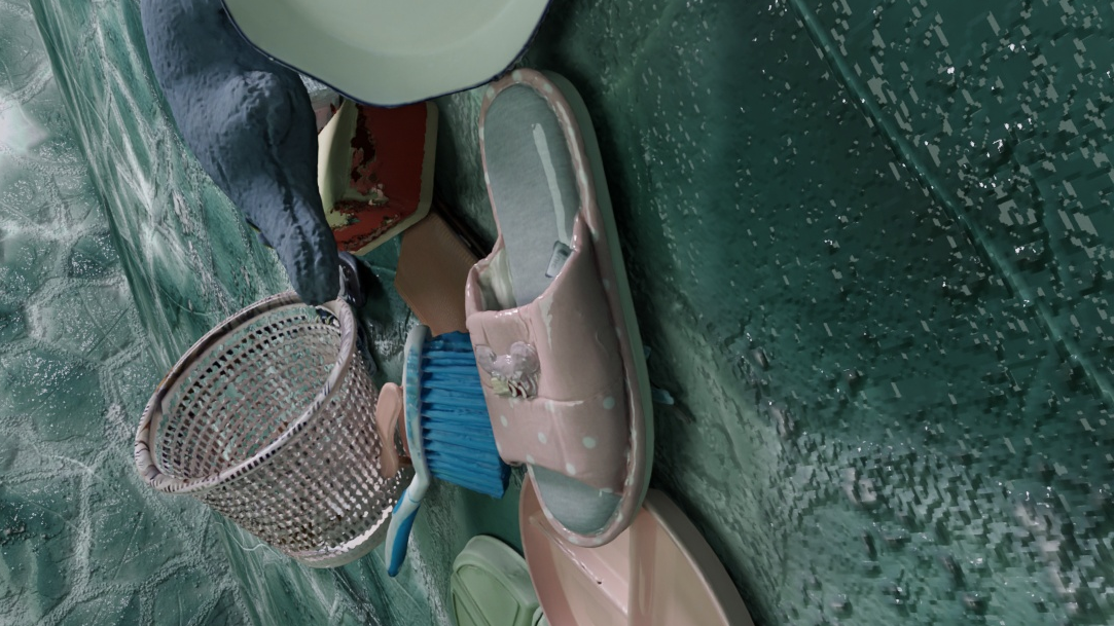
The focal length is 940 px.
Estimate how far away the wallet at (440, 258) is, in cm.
68.8
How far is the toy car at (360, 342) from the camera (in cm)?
94.0
